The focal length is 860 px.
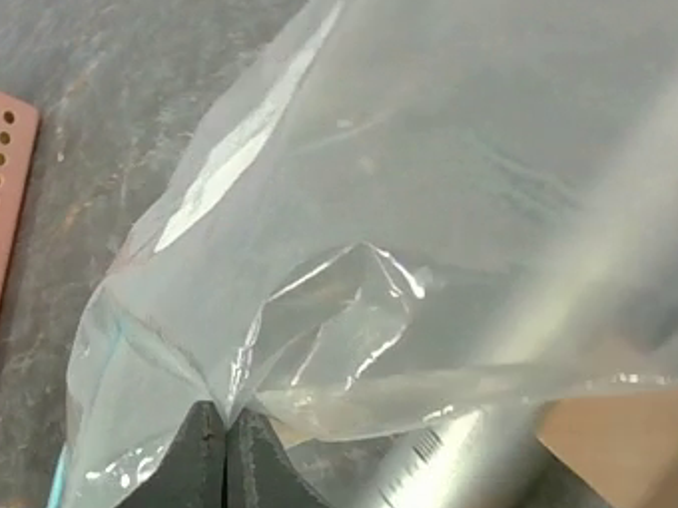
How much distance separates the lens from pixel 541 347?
215 mm

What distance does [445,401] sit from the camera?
214 mm

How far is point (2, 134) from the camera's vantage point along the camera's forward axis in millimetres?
556

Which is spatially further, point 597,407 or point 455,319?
point 455,319

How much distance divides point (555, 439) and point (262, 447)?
107mm

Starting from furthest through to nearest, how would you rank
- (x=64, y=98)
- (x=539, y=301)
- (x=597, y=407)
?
1. (x=64, y=98)
2. (x=539, y=301)
3. (x=597, y=407)

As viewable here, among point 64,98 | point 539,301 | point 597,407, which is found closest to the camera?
point 597,407

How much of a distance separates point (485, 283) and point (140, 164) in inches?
10.58

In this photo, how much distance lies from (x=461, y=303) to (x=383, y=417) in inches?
1.52

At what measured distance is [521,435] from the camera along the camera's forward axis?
0.213m

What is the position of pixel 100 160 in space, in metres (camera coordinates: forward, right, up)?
(0.491, -0.138, 0.054)

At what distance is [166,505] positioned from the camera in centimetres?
9.3

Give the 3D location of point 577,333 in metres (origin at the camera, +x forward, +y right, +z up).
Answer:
(0.215, 0.057, -0.020)

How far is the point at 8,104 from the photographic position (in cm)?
56.1

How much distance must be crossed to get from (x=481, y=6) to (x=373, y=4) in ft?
0.157

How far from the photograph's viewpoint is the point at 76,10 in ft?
1.926

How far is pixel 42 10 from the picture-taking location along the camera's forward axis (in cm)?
63.9

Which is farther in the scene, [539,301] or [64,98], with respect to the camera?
[64,98]

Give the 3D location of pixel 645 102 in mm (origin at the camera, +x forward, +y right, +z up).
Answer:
(235, 77, 38)

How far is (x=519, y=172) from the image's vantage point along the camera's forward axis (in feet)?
0.820

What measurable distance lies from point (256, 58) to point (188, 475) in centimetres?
31.2

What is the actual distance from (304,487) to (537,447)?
5.03 inches
